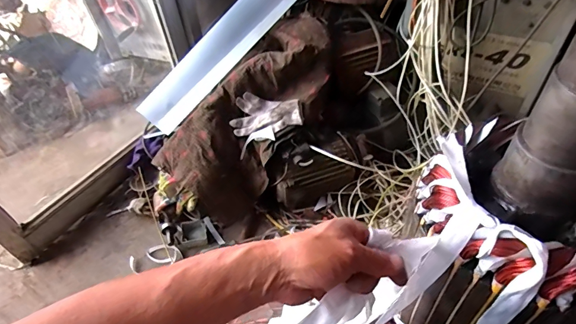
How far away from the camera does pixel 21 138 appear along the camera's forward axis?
983mm

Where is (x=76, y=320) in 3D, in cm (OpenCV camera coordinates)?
(-16.1, 12.1, 28.4)

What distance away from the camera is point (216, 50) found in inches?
44.58

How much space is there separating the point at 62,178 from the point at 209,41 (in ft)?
2.36

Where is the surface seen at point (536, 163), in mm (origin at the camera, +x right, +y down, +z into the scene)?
(232, 2, 361)

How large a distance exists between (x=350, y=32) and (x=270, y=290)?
1.01 m

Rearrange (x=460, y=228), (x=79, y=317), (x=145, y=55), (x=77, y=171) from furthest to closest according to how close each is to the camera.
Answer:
(x=145, y=55) > (x=77, y=171) > (x=460, y=228) > (x=79, y=317)

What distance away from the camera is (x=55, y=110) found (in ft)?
3.35

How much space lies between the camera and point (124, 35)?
56.84 inches

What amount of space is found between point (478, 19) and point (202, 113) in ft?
2.51

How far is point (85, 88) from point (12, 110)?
1.937 ft

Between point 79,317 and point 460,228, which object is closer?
point 79,317

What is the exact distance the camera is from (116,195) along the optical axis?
4.005ft

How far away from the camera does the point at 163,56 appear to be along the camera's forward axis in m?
1.53

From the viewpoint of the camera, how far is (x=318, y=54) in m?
1.09

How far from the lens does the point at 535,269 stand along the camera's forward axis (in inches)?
13.54

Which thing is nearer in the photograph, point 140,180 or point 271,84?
point 271,84

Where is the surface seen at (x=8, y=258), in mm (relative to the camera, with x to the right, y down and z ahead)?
(-823, 284, 1101)

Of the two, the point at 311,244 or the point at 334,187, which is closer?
the point at 311,244

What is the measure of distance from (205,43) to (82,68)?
0.61 metres

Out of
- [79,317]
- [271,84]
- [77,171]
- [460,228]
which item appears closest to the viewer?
[79,317]

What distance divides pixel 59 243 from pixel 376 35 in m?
1.12

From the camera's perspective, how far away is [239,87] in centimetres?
104.9
